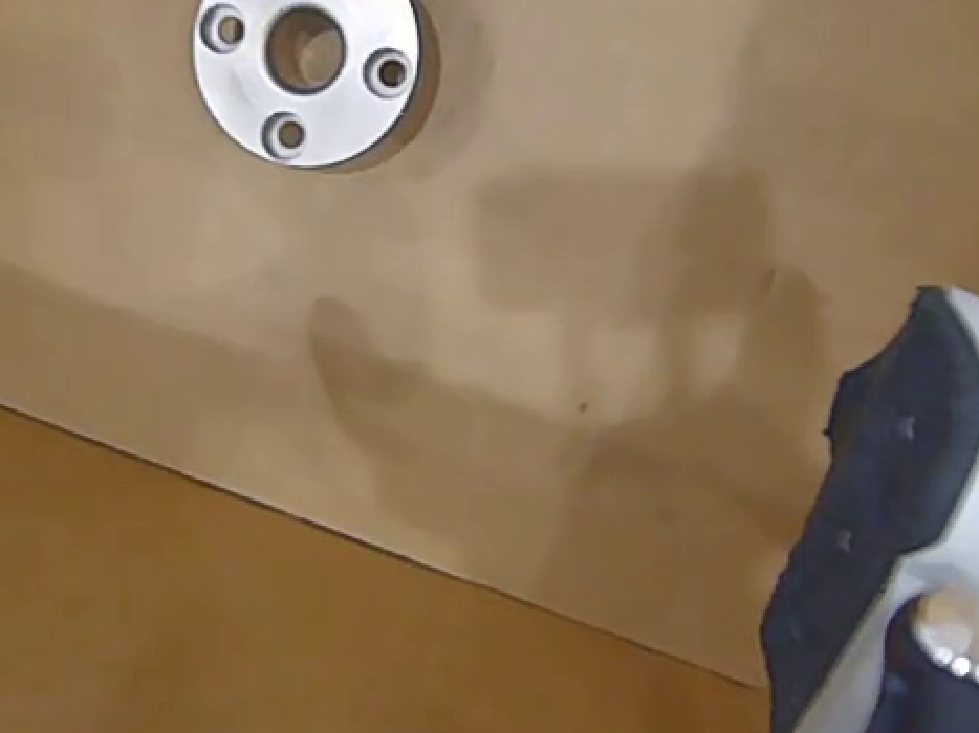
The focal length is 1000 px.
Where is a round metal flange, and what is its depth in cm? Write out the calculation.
Location: (309, 38)
Endpoints: (193, 47), (422, 47)
Size in pixels = 422 - 193 = 229 px
True size: about 5.9 cm
Distance = focal length * true size / size in pixels = 1000 * 5.9 / 229 = 25.8 cm
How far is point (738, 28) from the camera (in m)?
0.237
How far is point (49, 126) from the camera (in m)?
0.287
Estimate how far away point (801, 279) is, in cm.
24.6
